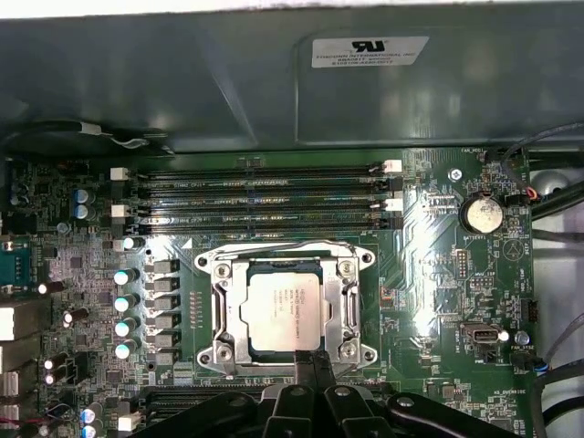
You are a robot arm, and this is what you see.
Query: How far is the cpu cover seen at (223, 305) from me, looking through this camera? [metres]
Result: The depth is 0.203 metres.
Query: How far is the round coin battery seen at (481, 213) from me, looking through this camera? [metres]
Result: The depth is 0.201 metres.
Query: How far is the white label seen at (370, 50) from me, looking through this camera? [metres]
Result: The depth is 0.098 metres.
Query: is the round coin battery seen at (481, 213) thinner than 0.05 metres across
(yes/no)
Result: yes
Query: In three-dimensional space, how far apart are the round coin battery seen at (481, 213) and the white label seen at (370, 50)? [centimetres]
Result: approx 13.9 centimetres
